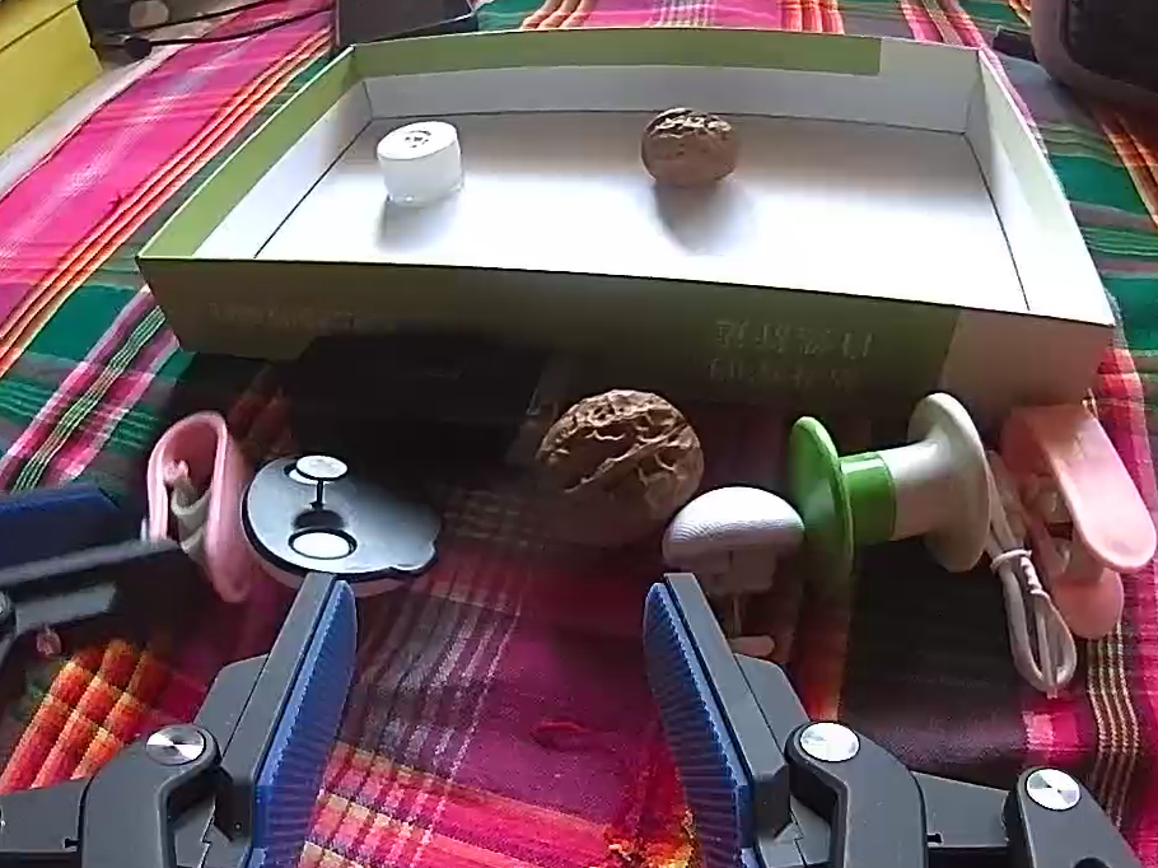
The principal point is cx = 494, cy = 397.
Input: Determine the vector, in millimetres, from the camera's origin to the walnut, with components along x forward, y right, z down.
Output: (218, 59, -75)
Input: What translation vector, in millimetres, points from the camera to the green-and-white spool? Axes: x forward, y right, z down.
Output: (123, 67, 16)
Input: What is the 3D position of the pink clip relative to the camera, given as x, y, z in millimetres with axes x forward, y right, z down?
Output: (161, -64, 25)
